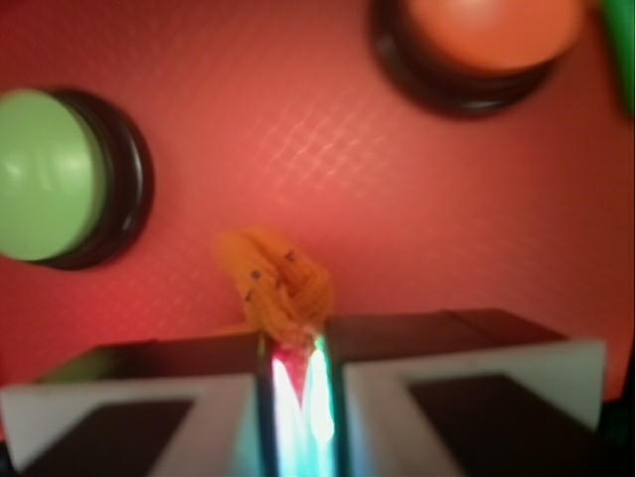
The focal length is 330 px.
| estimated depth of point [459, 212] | 0.152 m |
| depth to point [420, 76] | 0.130 m |
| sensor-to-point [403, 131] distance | 0.149 m |
